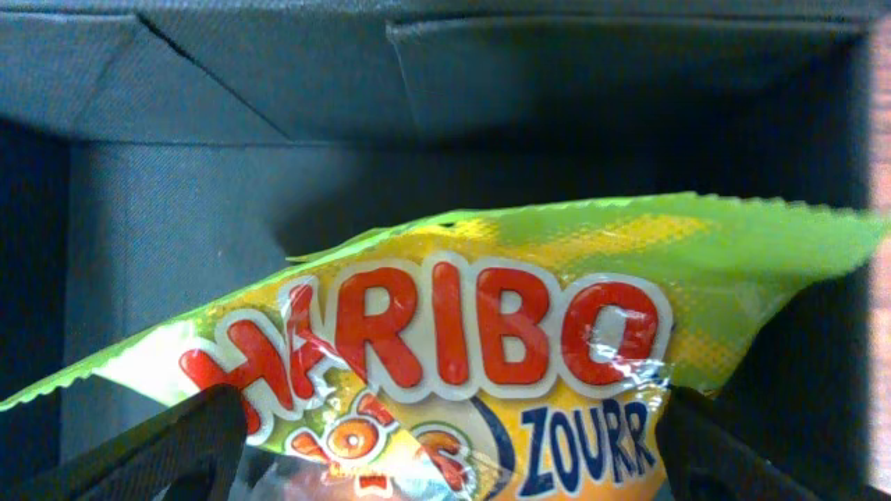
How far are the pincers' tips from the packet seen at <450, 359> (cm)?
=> 1.9
